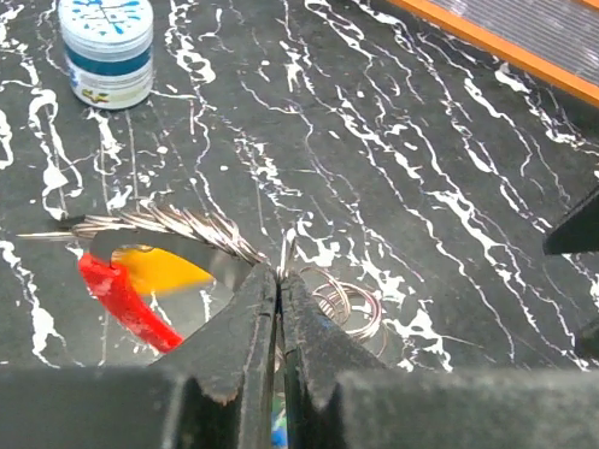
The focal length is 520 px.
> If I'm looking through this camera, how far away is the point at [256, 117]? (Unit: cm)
43.3
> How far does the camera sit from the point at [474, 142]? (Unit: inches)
18.7
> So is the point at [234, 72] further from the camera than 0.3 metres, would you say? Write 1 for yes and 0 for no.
1
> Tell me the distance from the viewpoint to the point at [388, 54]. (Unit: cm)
51.2
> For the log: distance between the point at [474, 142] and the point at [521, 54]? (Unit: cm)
12.7
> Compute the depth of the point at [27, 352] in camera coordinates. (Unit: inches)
11.9
